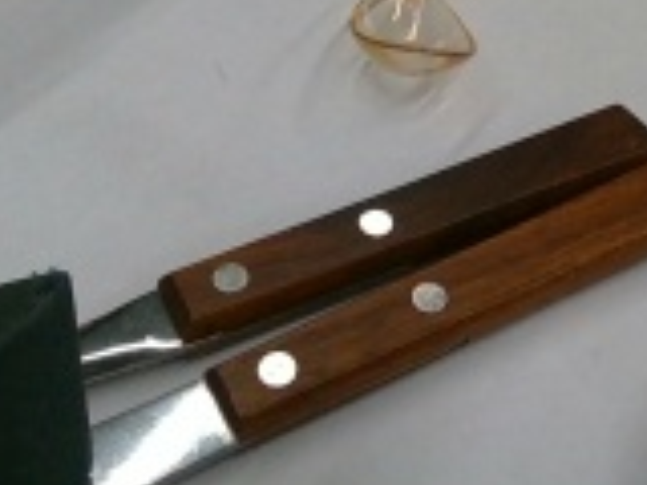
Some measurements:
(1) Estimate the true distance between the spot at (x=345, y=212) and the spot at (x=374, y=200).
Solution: The distance of the spot at (x=345, y=212) from the spot at (x=374, y=200) is about 0.6 cm.
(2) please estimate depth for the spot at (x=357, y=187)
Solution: The spot at (x=357, y=187) sits 17.2 cm from the camera.
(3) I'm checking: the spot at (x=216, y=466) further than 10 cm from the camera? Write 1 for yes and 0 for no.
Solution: 1
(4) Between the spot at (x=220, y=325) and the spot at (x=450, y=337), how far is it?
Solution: A string stretched from the spot at (x=450, y=337) to the spot at (x=220, y=325) would measure 3.7 cm.
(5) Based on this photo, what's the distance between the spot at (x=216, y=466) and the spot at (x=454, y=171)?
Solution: A straight line from the spot at (x=216, y=466) to the spot at (x=454, y=171) would be 6.7 cm long.
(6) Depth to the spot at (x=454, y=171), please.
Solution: The spot at (x=454, y=171) lies at roughly 16.2 cm from the camera.
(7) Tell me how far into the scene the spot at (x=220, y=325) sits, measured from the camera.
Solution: In camera coordinates, the spot at (x=220, y=325) has a depth of 14.4 cm.
